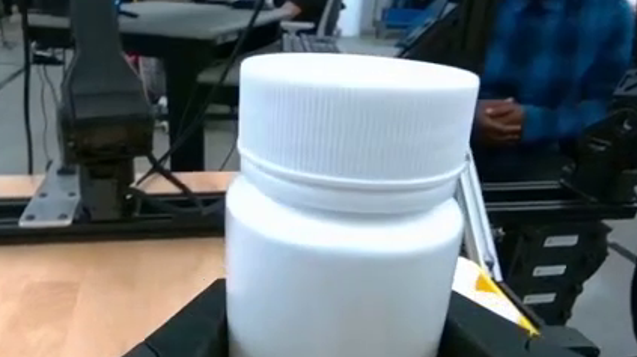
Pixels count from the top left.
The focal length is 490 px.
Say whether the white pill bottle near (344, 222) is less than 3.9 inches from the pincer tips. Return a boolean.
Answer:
True
